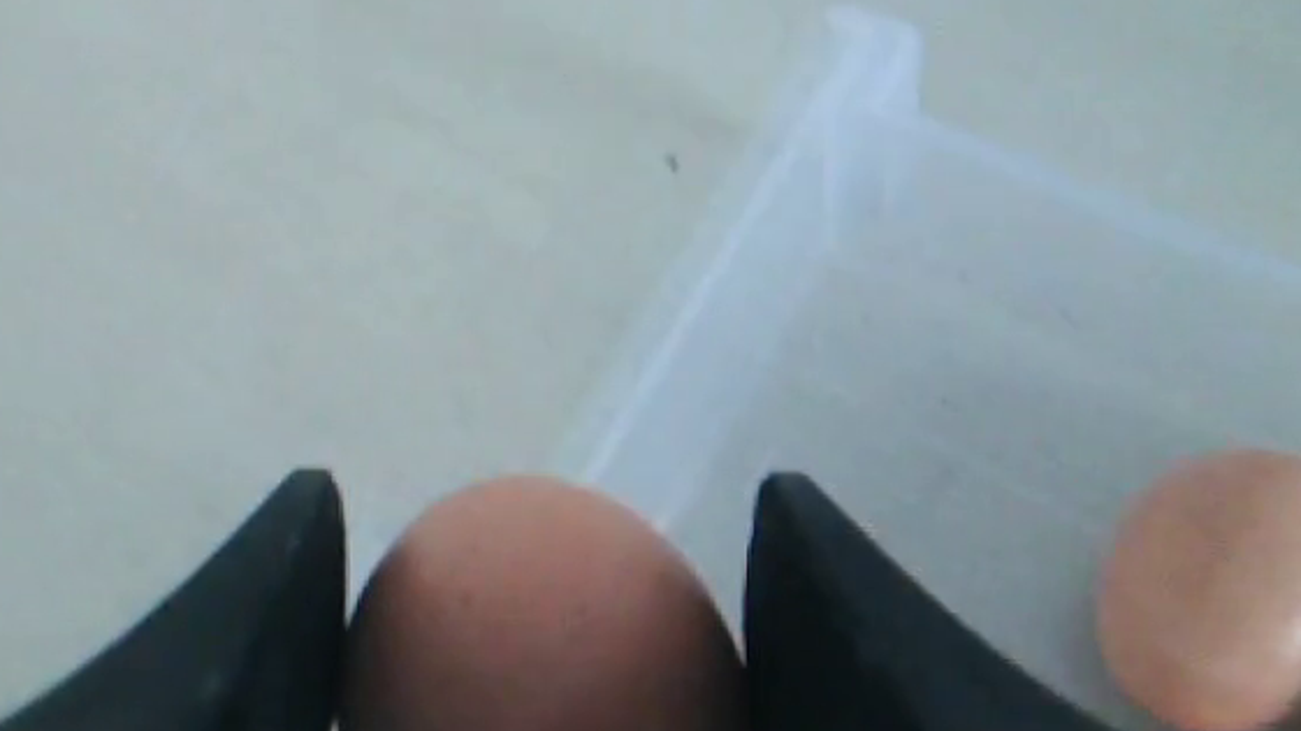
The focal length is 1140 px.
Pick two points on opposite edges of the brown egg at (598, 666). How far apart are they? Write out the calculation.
True size ≈ 3.6 cm
Opposite edges: (346, 666), (740, 666)
Size in pixels = 740 - 346 = 394 px
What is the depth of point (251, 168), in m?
0.361
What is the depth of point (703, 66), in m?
0.333
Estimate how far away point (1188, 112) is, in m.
0.291
